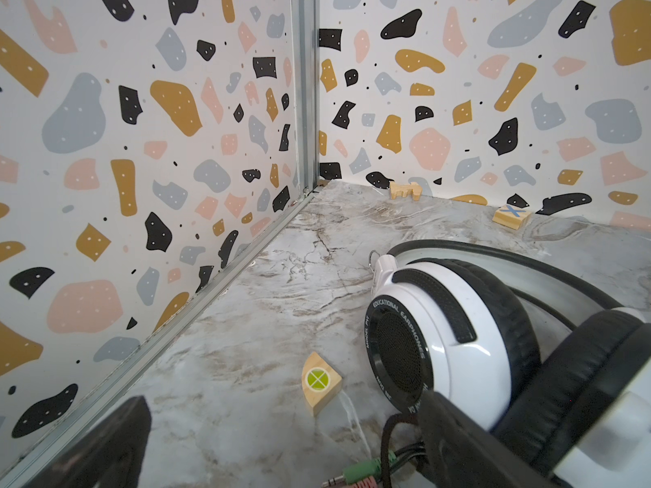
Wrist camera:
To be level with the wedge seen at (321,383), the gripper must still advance 7.8 centimeters.
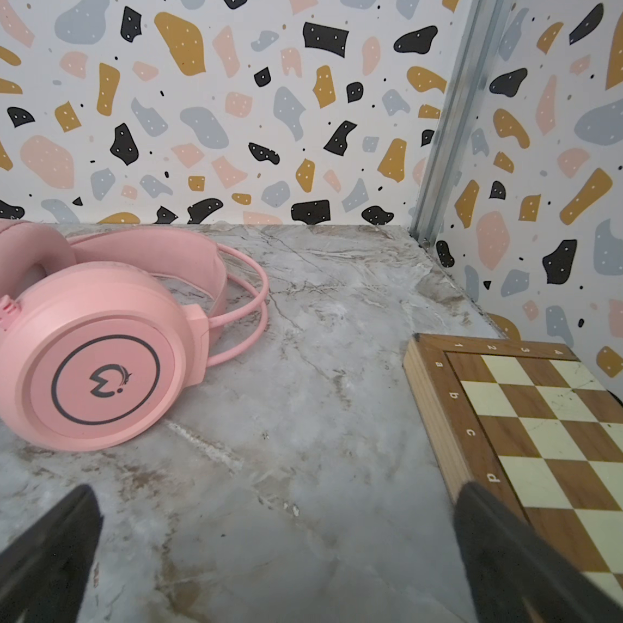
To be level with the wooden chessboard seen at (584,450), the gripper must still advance 8.4 centimeters.
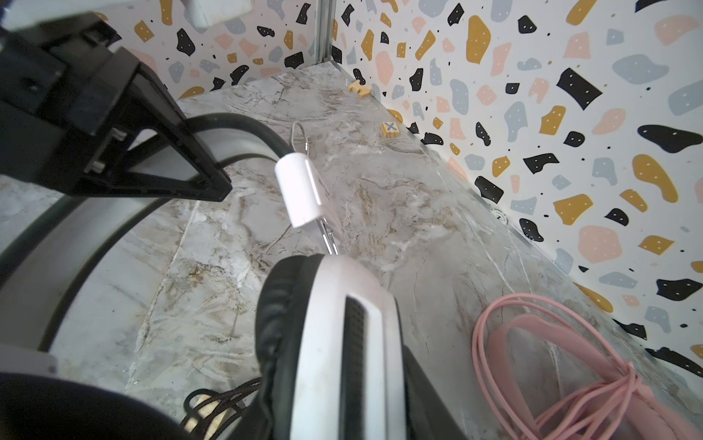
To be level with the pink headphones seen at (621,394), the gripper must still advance 8.8 centimeters.
